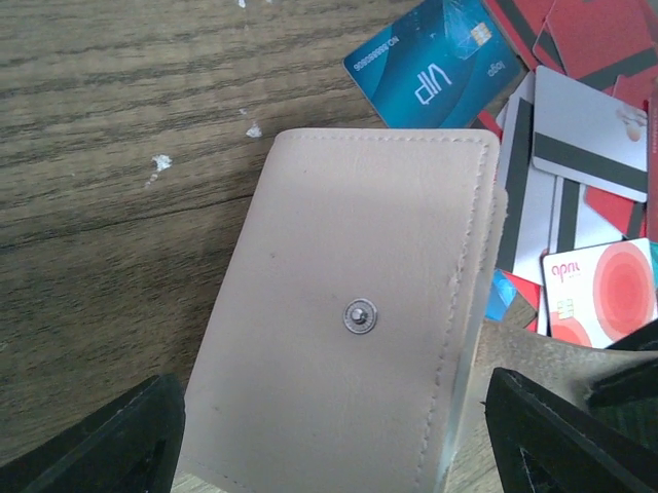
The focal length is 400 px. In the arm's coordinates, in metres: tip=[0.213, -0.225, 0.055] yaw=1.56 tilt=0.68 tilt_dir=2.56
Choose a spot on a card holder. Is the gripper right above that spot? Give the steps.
Card holder: at (312, 397)
Going straight down, the gripper lands at: (333, 395)
Offset right in the picture: about -0.004 m
Offset up in the picture: about -0.002 m
Picture right, in the arm's axes = (cos(yaw), sin(yaw)) = (cos(1.56), sin(1.56)) = (0.011, 1.000)
Picture up, in the arm's axes = (-sin(yaw), cos(yaw)) = (-1.000, 0.011)
Move = offset right * picture right + offset up * picture up = -0.004 * (0.011, 1.000) + (-0.002) * (-1.000, 0.011) = (0.002, -0.004) m
Goal = tip + move = (0.213, -0.225) + (0.002, -0.004) = (0.215, -0.229) m
Distance to move = sqrt(0.002^2 + (-0.004)^2) = 0.004 m
Lined up (within 0.02 m)? 0.004 < 0.02, so yes
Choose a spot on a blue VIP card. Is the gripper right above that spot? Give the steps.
Blue VIP card: at (435, 67)
Going straight down, the gripper lands at: (333, 395)
Offset right in the picture: about 0.068 m
Offset up in the picture: about 0.124 m
Picture right, in the arm's axes = (cos(yaw), sin(yaw)) = (cos(1.56), sin(1.56)) = (0.011, 1.000)
Picture up, in the arm's axes = (-sin(yaw), cos(yaw)) = (-1.000, 0.011)
Move = offset right * picture right + offset up * picture up = 0.068 * (0.011, 1.000) + 0.124 * (-1.000, 0.011) = (-0.123, 0.069) m
Goal = tip + move = (0.213, -0.225) + (-0.123, 0.069) = (0.090, -0.156) m
Distance to move = sqrt((-0.123)^2 + 0.069^2) = 0.141 m
Lined up (within 0.02 m)? 0.141 >= 0.02, so no
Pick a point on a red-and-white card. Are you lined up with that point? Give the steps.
Red-and-white card: at (599, 287)
Going straight down, the gripper lands at: (333, 395)
Offset right in the picture: about 0.166 m
Offset up in the picture: about 0.028 m
Picture right, in the arm's axes = (cos(yaw), sin(yaw)) = (cos(1.56), sin(1.56)) = (0.011, 1.000)
Picture up, in the arm's axes = (-sin(yaw), cos(yaw)) = (-1.000, 0.011)
Move = offset right * picture right + offset up * picture up = 0.166 * (0.011, 1.000) + 0.028 * (-1.000, 0.011) = (-0.026, 0.166) m
Goal = tip + move = (0.213, -0.225) + (-0.026, 0.166) = (0.187, -0.059) m
Distance to move = sqrt((-0.026)^2 + 0.166^2) = 0.168 m
Lined up (within 0.02 m)? 0.168 >= 0.02, so no
